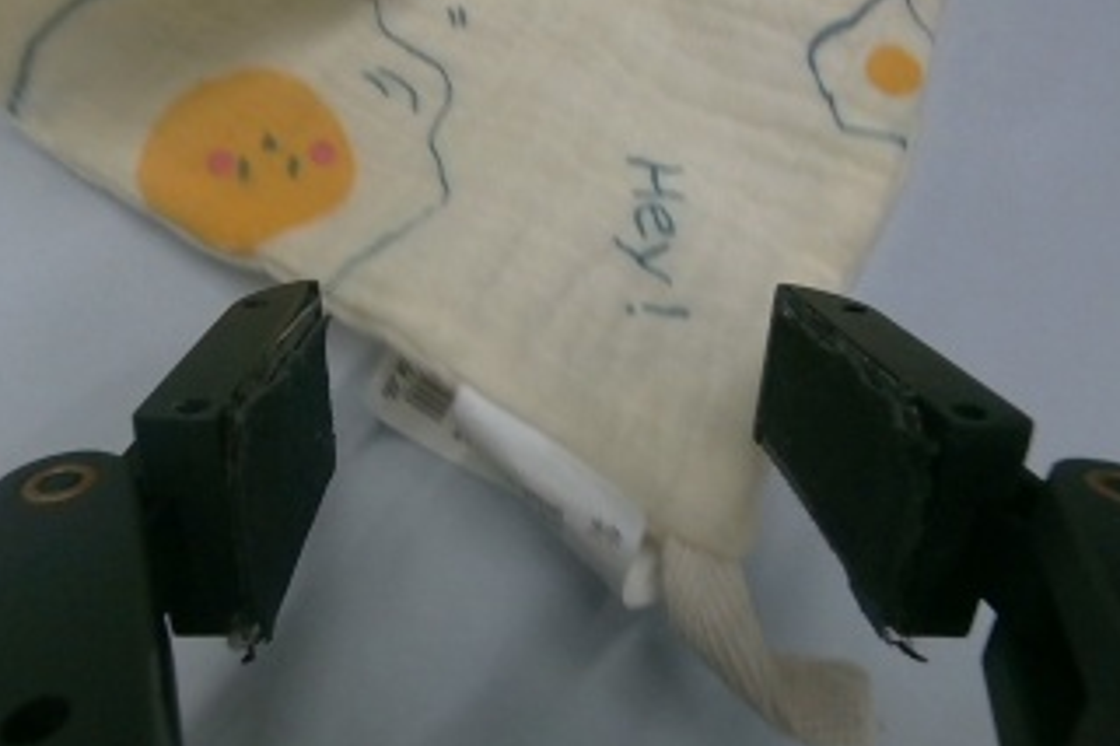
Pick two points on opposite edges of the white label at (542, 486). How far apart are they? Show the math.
Real size ≈ 4.7 cm
Endpoints: (382, 366), (656, 572)
Apparent size = √((656 - 382)² + (572 - 366)²) = 343 px
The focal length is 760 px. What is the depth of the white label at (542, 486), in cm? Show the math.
Distance from the camera = focal length · real size / apparent size = 760 · 4.7 / 343 = 10.4 cm
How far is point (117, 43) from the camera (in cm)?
11.8
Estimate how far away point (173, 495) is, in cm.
6.9
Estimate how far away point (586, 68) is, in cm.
13.3
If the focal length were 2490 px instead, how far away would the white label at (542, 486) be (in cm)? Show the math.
Distance from the camera = focal length · real size / apparent size = 2490 · 4.7 / 343 = 34.1 cm
